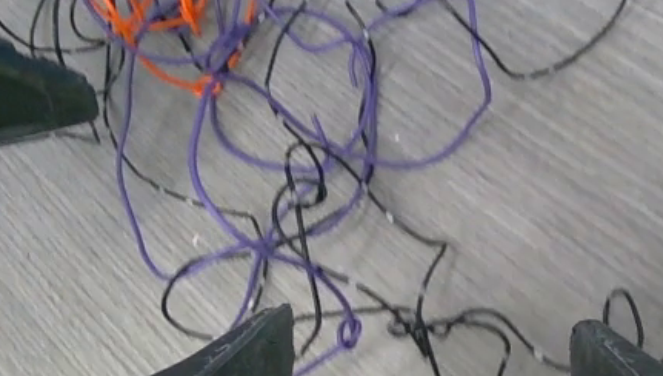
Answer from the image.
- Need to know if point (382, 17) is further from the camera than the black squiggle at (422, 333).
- yes
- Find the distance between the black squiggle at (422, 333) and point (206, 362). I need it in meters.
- 0.113 metres
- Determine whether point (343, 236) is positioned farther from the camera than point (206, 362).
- yes
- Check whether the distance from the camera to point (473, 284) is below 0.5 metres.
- yes
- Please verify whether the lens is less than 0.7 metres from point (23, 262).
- yes
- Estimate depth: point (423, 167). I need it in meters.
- 0.226 metres
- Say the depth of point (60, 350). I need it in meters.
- 0.274 metres
